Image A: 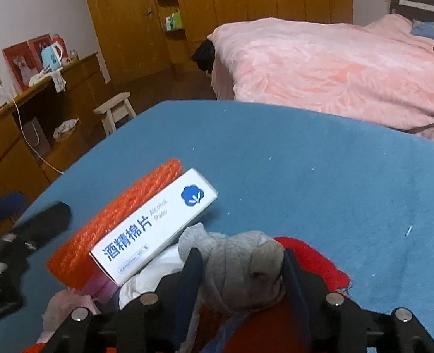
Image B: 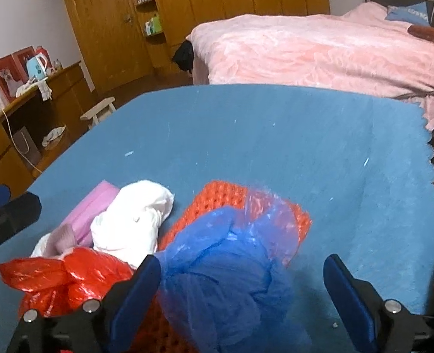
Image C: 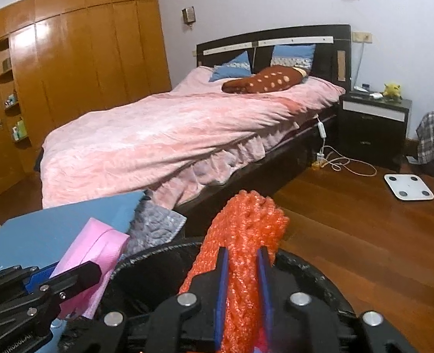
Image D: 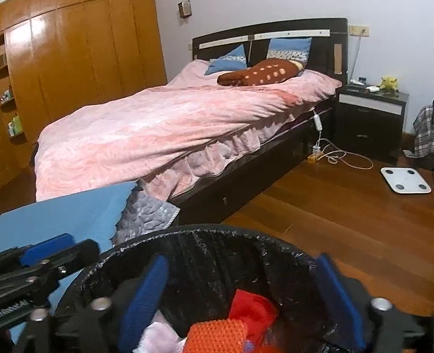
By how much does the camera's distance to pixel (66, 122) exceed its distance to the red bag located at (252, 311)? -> About 125.7 cm.
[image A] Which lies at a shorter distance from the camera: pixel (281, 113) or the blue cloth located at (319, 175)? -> Going with the blue cloth located at (319, 175).
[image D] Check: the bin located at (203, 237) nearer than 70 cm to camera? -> yes
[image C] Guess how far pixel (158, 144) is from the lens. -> Around 88.2 cm.
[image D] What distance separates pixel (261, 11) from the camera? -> I'd estimate 190.8 cm.
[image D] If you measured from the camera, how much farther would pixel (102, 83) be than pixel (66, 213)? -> Roughly 241.1 cm.
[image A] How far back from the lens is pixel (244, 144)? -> About 31.5 cm from the camera.
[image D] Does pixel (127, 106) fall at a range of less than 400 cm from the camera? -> yes
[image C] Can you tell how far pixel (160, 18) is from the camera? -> Approximately 308.1 cm.
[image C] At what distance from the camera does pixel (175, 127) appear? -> It's 96.0 cm away.
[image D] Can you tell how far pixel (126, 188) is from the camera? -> Pixel (126, 188) sits about 52.4 cm away.
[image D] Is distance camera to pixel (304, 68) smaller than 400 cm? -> yes
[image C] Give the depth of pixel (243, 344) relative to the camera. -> Its depth is about 8.4 cm.
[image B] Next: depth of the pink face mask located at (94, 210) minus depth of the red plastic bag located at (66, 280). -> 11.5 cm behind.
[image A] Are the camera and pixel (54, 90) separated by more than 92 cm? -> yes
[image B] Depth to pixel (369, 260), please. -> Roughly 12.9 cm.
